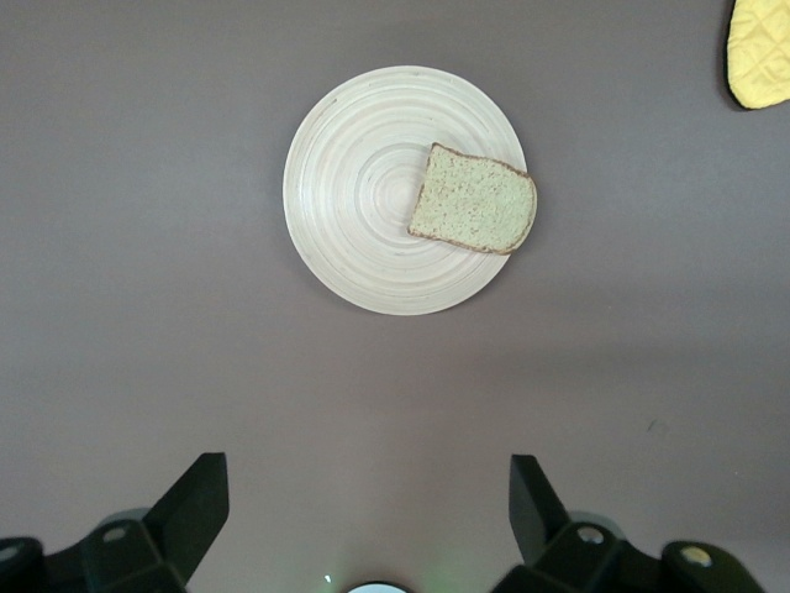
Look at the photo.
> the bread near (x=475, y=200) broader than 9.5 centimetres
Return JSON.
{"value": true}
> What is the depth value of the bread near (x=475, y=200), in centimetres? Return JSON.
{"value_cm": 58.4}
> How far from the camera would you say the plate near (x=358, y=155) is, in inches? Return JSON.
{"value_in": 24.0}
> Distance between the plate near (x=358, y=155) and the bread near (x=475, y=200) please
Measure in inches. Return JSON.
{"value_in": 6.3}
